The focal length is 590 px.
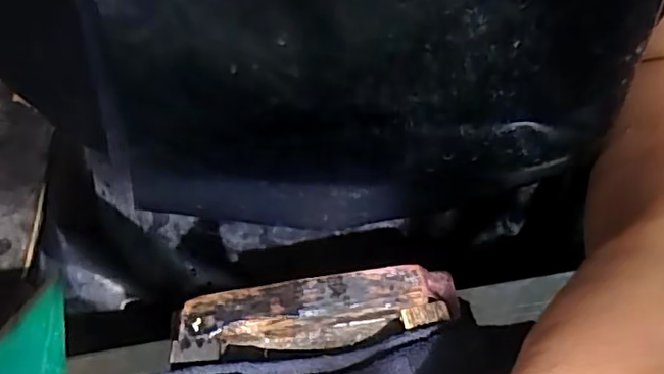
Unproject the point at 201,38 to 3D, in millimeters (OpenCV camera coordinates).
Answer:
(-43, -50, 213)

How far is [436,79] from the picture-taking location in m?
0.218

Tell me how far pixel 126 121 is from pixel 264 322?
92 millimetres

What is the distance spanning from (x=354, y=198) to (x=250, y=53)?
0.279 ft

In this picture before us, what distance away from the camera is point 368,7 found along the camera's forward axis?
20.4 cm

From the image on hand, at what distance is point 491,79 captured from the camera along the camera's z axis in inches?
8.60

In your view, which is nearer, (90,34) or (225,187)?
(90,34)

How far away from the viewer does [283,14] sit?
0.206 metres

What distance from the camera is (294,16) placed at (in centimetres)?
20.6

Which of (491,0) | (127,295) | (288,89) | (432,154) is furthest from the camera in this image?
(127,295)

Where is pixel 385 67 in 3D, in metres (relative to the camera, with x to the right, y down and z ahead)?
(0.020, -0.043, 0.216)

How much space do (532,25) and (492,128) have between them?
46 millimetres

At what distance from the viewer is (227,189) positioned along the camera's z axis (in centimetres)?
26.5

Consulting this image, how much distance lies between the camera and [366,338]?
22.8cm

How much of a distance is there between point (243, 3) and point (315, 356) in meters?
0.126

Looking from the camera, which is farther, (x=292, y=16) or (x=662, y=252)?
(x=292, y=16)

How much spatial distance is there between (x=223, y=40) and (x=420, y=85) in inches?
2.79

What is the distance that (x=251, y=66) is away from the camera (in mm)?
218

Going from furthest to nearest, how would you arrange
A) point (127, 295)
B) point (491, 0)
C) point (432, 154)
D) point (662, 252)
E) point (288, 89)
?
point (127, 295) → point (432, 154) → point (288, 89) → point (491, 0) → point (662, 252)

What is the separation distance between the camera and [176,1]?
0.207 metres

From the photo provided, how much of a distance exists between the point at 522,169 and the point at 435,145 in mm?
39

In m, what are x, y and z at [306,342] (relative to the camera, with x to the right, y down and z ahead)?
(-0.009, 0.061, 0.230)

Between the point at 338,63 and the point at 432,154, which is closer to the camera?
the point at 338,63
